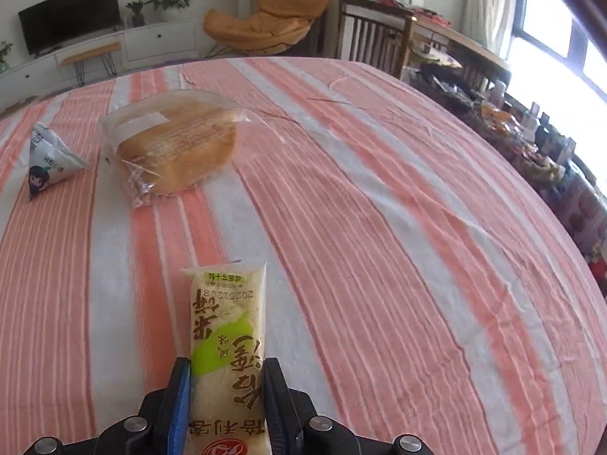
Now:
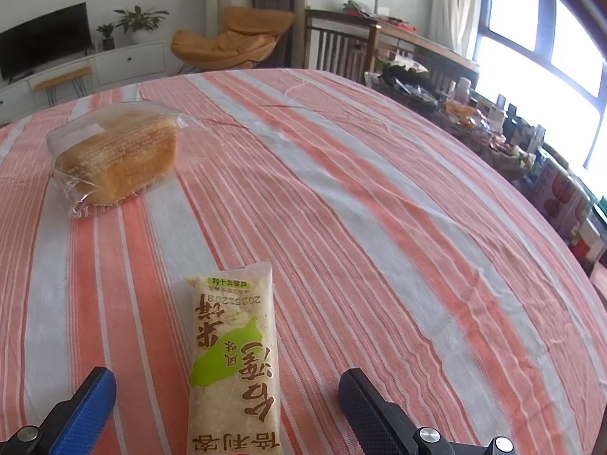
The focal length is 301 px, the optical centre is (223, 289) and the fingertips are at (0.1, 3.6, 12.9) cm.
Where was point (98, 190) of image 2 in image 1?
[161, 180]
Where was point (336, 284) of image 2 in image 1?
[387, 290]
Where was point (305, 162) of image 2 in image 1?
[356, 164]
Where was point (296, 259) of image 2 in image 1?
[353, 264]
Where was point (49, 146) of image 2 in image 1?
[106, 131]
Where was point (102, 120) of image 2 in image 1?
[162, 109]
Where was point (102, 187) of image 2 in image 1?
[165, 177]
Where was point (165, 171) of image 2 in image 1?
[223, 163]
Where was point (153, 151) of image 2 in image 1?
[214, 144]
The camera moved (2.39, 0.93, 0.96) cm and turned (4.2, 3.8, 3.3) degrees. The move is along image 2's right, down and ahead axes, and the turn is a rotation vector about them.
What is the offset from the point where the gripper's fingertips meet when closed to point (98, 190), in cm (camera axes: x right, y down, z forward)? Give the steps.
Match in image 1: (161, 180)
Lens distortion: too large to triangulate
Depth ≈ 16.5 cm
Right of the camera ≈ -7.6 cm
Down from the camera ≈ -6.1 cm
From the fingertips = (right, down, depth) − fingertips = (-7.6, -6.1, 16.5) − (0.1, 3.6, 12.9) = (-7.7, -9.7, 3.6) cm
If I closed now, would that point be between the fingertips? no
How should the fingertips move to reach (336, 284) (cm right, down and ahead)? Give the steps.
Match in image 1: (387, 290)
Lens distortion: too large to triangulate
Depth ≈ 14.6 cm
Right of the camera ≈ 5.8 cm
Down from the camera ≈ -0.3 cm
From the fingertips = (right, down, depth) − fingertips = (5.8, -0.3, 14.6) − (0.1, 3.6, 12.9) = (5.7, -3.9, 1.7) cm
If I closed now, would that point be between the fingertips? no
